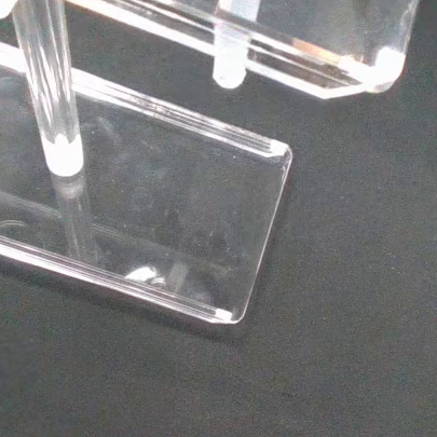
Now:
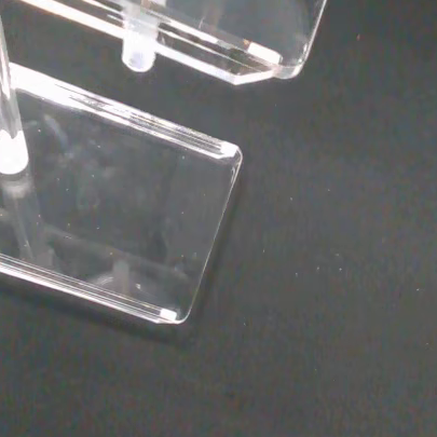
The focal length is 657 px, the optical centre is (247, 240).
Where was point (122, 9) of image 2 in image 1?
[212, 25]
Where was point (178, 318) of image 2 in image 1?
[234, 318]
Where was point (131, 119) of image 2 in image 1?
[181, 119]
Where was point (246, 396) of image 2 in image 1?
[302, 396]
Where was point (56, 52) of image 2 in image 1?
[106, 52]
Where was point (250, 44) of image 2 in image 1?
[341, 59]
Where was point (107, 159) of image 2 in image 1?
[159, 159]
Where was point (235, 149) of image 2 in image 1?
[285, 147]
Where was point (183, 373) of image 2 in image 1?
[240, 373]
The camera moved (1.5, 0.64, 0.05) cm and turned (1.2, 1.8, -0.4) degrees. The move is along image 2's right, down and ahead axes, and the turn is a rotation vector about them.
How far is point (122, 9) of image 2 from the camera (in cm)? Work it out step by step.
Same point in image 1: (212, 25)
Lens distortion: small
Corrected for the turn = (212, 25) rotated by (-1.2, -1.8, 0.4) degrees = (193, 39)
Shift in x = 193 − 122 = 71 px
Pixels from centre = 193 − 247 = -54 px
Depth = (focal length × move right − pixels from centre × move ahead) ÷ shift = (657 × 1.5 − (-54) × 0.05) ÷ 71 = (985.5 − (-2.7)) ÷ 71 = 988.2 ÷ 71 = 13.9 cm
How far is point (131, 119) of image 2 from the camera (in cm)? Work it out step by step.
Same point in image 1: (181, 119)
Lens distortion: small
Corrected for the turn = (181, 119) rotated by (-1.2, -1.8, 0.4) degrees = (161, 132)
Shift in x = 161 − 131 = 30 px
Pixels from centre = 161 − 247 = -86 px
Depth = (focal length × move right − pixels from centre × move ahead) ÷ shift = (657 × 1.5 − (-86) × 0.05) ÷ 30 = (985.5 − (-4.3)) ÷ 30 = 989.8 ÷ 30 = 33.0 cm
